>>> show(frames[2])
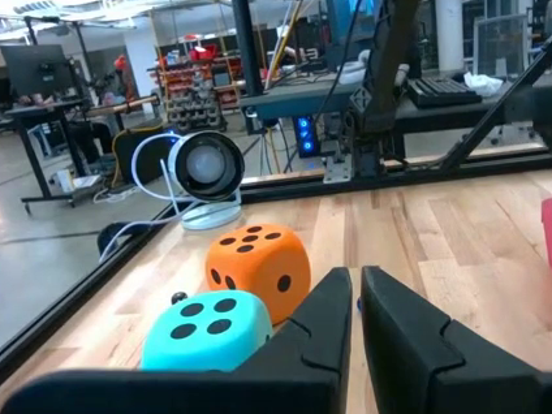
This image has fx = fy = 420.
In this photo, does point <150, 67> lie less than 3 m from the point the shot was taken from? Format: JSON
{"result": false}
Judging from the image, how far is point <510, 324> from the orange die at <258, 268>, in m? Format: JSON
{"result_m": 0.2}
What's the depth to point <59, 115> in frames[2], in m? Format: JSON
{"result_m": 4.0}
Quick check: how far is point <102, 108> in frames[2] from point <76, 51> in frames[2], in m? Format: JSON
{"result_m": 1.0}
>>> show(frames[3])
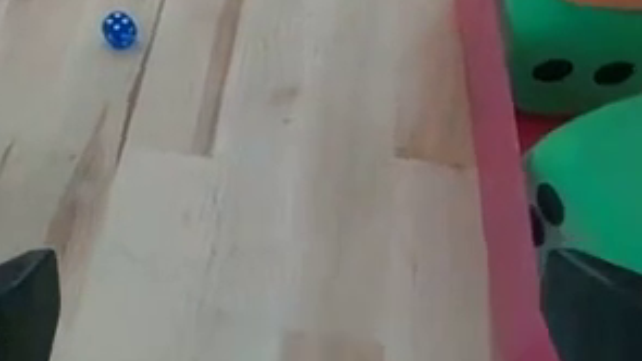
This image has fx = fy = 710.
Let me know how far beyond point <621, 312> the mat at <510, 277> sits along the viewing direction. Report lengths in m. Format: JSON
{"result_m": 0.2}
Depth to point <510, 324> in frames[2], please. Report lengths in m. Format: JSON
{"result_m": 0.3}
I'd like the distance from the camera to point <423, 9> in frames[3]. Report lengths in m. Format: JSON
{"result_m": 0.4}
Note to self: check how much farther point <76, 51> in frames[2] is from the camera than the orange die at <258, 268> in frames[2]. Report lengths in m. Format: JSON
{"result_m": 4.6}
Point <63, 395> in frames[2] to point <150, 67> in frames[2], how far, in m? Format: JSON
{"result_m": 5.3}
